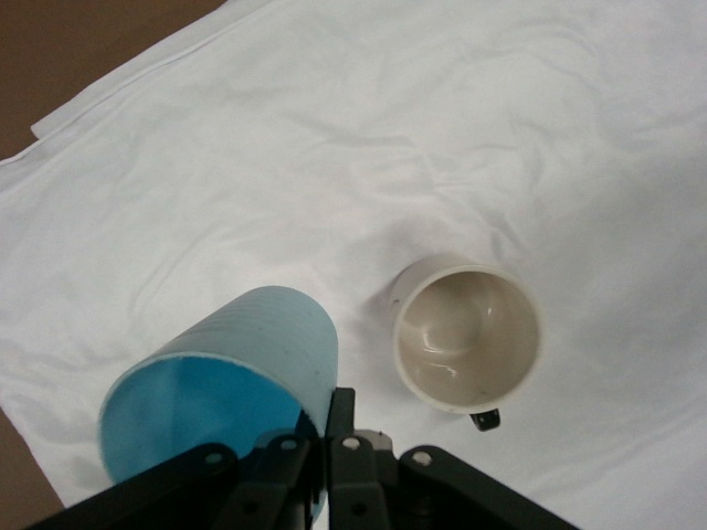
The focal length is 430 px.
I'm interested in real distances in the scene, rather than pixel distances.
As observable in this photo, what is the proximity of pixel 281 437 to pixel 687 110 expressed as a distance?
0.396 m

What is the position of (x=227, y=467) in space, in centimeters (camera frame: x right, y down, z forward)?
(-3.3, 5.0, 10.8)

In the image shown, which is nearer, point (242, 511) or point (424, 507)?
point (242, 511)

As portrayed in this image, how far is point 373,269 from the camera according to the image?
1.110ft

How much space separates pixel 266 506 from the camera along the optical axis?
0.284ft

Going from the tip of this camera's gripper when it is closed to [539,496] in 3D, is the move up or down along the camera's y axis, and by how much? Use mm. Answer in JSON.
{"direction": "down", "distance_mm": 134}

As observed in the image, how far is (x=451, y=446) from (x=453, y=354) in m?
0.081

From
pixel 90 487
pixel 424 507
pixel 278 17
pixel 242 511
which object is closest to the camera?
pixel 242 511

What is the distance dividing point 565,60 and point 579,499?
36.6cm

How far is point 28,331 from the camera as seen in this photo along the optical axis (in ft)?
1.085

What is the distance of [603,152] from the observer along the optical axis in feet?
1.107

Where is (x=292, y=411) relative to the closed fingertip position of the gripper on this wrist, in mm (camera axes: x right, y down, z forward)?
(-19, 2, 29)

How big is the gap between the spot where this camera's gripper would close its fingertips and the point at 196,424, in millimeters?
57

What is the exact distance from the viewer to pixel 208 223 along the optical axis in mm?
327

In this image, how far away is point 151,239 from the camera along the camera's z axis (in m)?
0.327

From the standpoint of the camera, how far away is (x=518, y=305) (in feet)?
0.956

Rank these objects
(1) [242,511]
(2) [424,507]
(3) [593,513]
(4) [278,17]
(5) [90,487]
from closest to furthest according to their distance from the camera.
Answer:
(1) [242,511] < (2) [424,507] < (4) [278,17] < (5) [90,487] < (3) [593,513]

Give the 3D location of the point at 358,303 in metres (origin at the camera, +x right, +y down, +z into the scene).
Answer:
(0.001, 0.026, 0.341)

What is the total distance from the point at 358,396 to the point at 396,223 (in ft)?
0.470

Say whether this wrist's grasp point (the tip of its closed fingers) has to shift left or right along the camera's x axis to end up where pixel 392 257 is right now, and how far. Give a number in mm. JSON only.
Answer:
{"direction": "right", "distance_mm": 38}

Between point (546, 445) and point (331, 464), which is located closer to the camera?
point (331, 464)

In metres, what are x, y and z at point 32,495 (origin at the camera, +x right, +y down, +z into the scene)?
(-0.268, 0.186, 0.352)

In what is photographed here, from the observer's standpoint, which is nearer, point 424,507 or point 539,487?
point 424,507

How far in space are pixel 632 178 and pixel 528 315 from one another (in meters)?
0.162

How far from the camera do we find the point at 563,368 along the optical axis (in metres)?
0.355

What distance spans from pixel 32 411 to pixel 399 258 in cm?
31.5

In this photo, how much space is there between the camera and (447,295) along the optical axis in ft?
1.115
